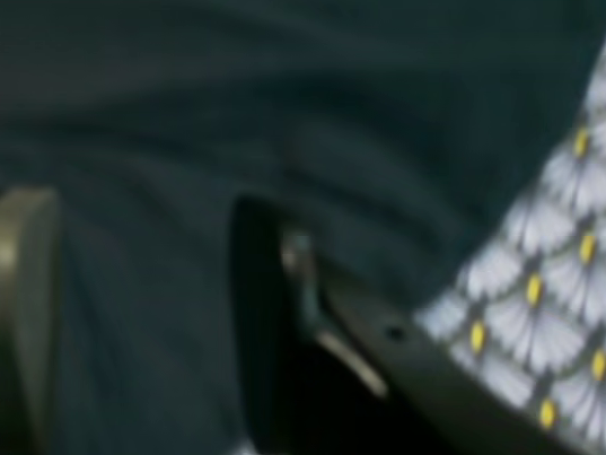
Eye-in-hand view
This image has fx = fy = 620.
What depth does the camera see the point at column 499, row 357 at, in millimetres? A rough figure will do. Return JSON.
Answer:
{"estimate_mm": 210}
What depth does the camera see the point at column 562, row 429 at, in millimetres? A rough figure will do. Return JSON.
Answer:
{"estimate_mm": 207}
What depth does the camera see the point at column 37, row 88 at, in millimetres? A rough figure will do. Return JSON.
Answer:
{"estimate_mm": 180}
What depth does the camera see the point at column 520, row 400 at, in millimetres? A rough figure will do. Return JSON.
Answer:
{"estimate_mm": 206}
